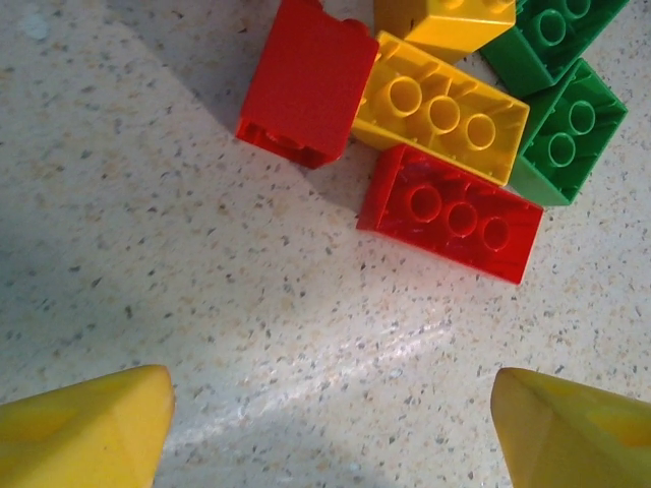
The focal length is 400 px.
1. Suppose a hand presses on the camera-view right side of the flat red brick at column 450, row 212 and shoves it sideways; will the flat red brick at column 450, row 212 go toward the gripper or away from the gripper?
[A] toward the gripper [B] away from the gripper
A
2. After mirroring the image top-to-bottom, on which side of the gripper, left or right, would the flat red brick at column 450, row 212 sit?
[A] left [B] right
B
